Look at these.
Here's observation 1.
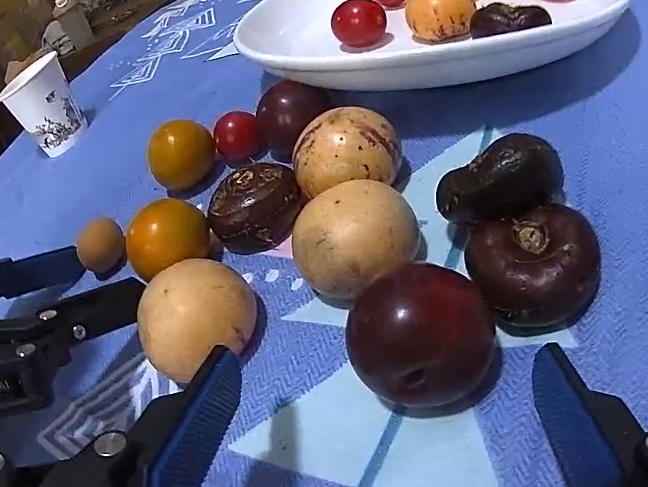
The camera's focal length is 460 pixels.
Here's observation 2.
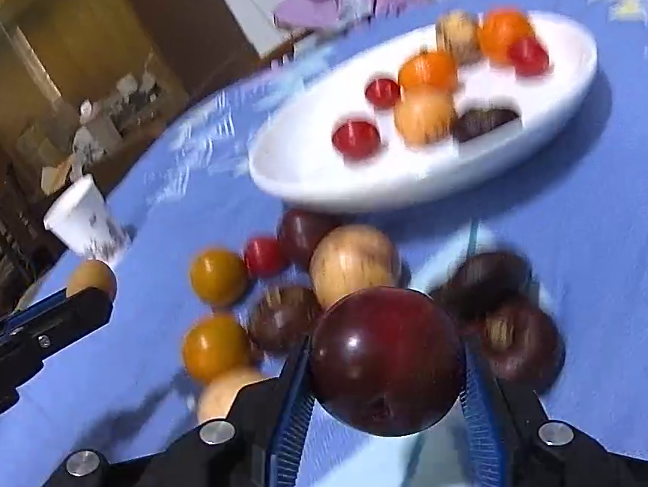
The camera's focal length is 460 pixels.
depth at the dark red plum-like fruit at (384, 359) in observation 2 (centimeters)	10.0
